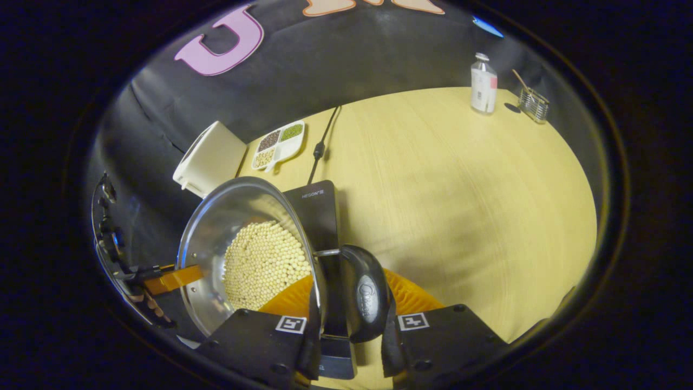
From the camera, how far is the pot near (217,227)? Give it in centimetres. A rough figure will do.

roughly 22 cm

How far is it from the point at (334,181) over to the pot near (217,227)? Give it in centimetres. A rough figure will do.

roughly 22 cm

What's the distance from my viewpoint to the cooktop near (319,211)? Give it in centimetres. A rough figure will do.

roughly 20 cm

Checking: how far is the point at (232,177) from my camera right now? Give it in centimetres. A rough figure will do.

roughly 37 cm

